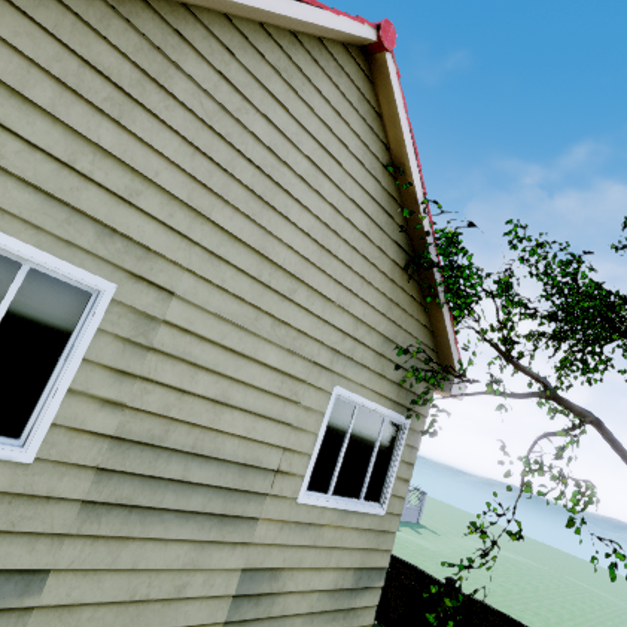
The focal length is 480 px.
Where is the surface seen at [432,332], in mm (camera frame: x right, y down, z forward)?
(1917, 273, 7589)

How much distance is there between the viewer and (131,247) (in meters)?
3.89

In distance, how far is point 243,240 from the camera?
15.3 ft

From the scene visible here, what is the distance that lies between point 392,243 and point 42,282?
4.37m

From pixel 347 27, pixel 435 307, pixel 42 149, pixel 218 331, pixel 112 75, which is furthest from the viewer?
pixel 435 307

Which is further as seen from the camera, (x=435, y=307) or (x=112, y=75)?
(x=435, y=307)

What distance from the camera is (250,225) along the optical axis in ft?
15.5

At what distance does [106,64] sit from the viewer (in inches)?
139

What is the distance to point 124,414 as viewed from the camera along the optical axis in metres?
4.04

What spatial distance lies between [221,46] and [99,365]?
2996mm

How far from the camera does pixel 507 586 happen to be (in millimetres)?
27148

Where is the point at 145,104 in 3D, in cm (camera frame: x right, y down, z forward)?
(-136, -171, 379)

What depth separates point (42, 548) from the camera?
3717 millimetres

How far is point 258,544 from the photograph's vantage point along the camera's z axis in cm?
533

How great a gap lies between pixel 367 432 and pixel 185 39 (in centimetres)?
514

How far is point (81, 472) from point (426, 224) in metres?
5.03

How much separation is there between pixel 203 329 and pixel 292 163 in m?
2.01

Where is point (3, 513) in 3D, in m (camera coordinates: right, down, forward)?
(-2.14, 1.36, 3.49)

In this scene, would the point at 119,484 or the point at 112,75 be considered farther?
the point at 119,484

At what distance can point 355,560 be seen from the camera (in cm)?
668

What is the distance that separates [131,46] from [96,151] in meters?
0.90

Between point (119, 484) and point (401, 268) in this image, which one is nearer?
point (119, 484)

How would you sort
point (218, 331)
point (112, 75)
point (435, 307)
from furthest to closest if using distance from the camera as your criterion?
1. point (435, 307)
2. point (218, 331)
3. point (112, 75)
